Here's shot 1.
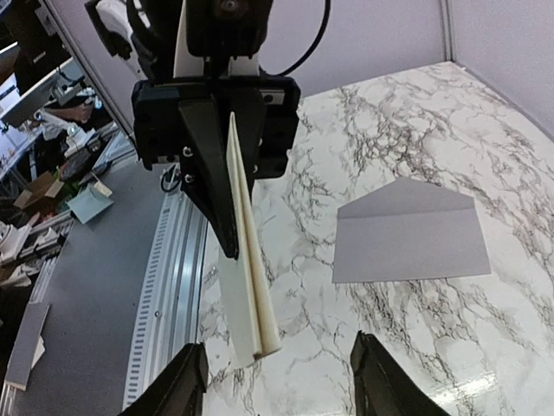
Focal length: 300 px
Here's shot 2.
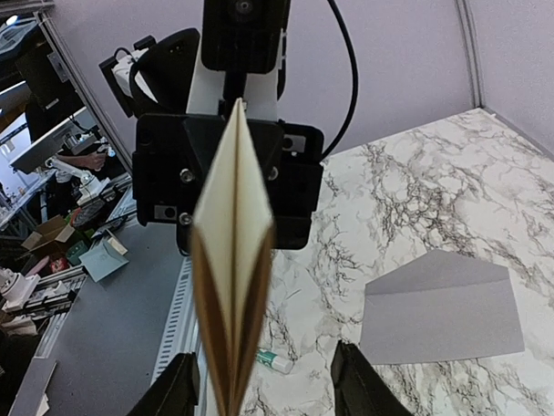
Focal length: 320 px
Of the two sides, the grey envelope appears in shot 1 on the right.
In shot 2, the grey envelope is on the right.
